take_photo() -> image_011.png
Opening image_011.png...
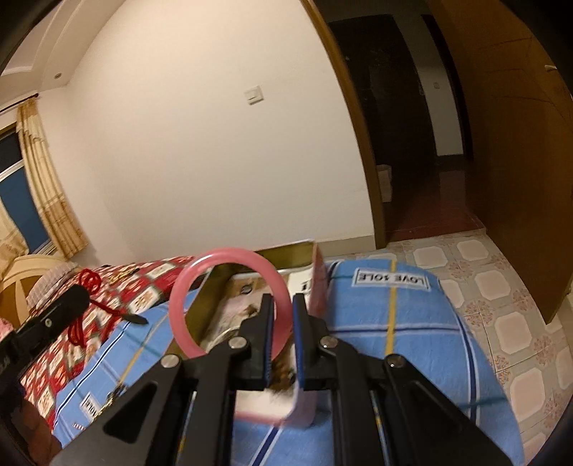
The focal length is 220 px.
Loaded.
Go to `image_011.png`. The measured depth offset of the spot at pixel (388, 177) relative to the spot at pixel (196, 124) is 503mm.
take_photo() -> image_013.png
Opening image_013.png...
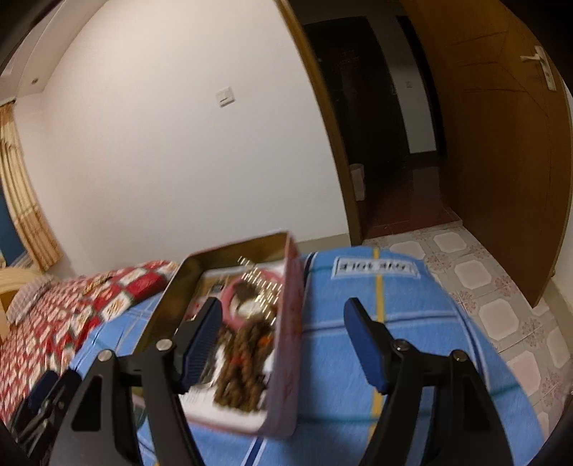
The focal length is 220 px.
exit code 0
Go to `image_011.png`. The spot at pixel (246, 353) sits 74mm from the camera.
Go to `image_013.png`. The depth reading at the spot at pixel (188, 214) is 1312mm.
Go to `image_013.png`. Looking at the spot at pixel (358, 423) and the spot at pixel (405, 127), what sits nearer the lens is the spot at pixel (358, 423).
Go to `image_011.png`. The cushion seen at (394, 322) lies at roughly 170mm from the camera.
